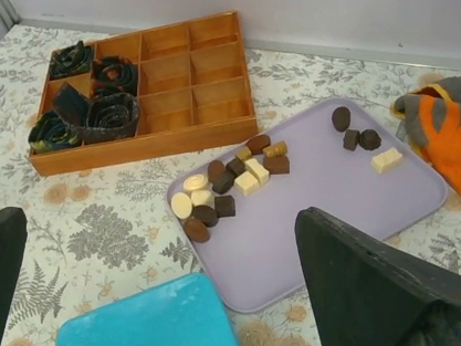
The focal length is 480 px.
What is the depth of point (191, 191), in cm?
65.5
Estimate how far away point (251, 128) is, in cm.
67.7
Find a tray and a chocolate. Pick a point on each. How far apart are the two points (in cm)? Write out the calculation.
Tray: pixel (248, 255), depth ≈ 58.7 cm
Chocolate: pixel (343, 113), depth ≈ 66.2 cm
Difference across the image ≈ 23.3 cm
Depth difference = 66.2 - 58.7 = 7.5 cm
Distance = √(difference across the image² + depth difference²) = √(23.3² + 7.5²) = 24.5 cm
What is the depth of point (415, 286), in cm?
8.3
